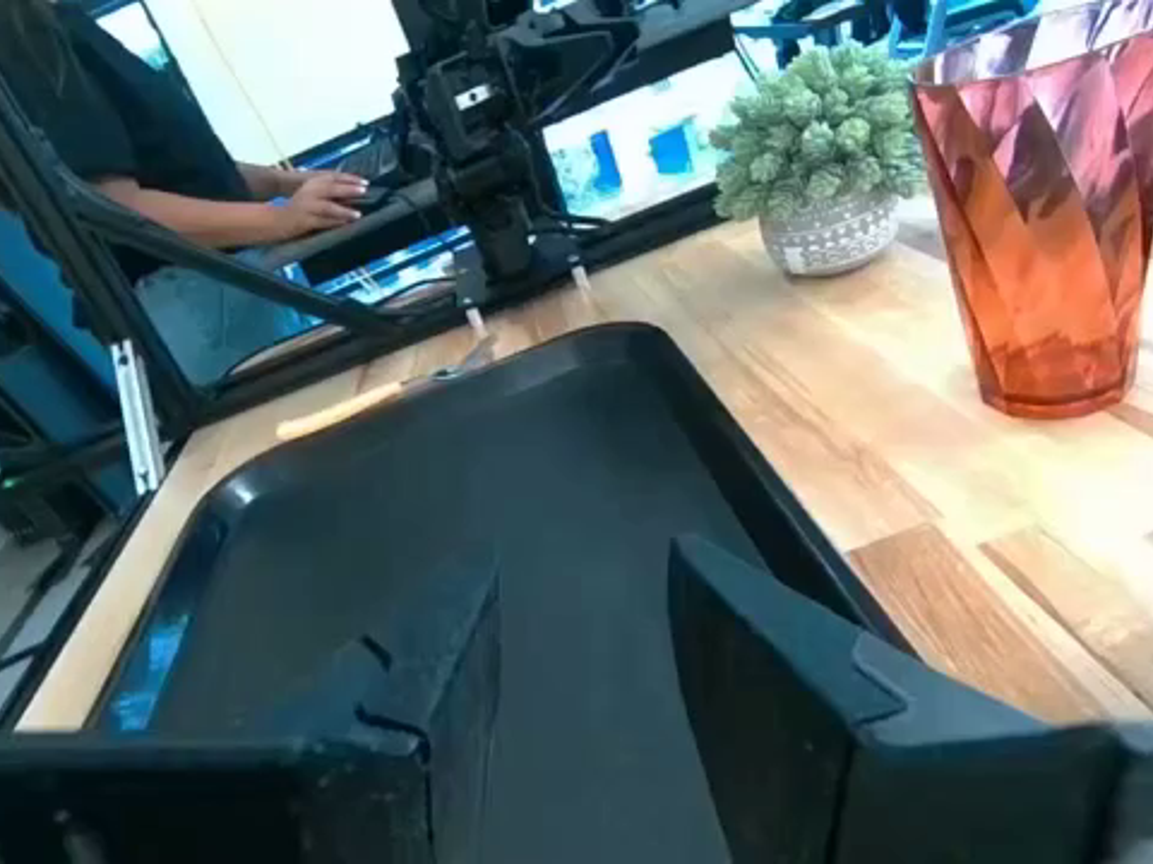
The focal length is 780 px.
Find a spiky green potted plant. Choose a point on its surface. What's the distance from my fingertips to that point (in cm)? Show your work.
Where the fingertips would meet: at (595, 567), depth ≈ 10.9 cm
Spiky green potted plant: at (822, 166), depth ≈ 49.4 cm
Forward = object depth - fingertip depth = 49.4 - 10.9 = 38.5 cm
Right of the fingertips ≈ 18.2 cm
Down from the fingertips ≈ -18.8 cm
Distance = √(forward² + right² + down²) = √(38.5² + 18.2² + (-18.8)²) = 46.6 cm
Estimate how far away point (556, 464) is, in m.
0.47
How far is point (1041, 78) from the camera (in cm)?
27.5
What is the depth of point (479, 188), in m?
0.69
